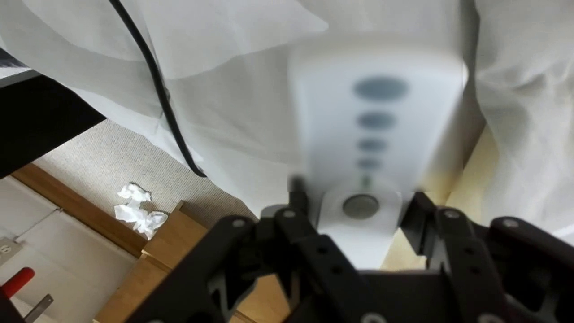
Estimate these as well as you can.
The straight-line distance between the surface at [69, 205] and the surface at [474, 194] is 1506 mm.
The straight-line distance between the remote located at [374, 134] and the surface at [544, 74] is 111 mm.
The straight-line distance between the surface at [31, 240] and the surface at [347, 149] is 1501 mm.
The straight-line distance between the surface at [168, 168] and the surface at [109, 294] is 576 mm.
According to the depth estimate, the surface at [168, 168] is 1133 mm from the camera.
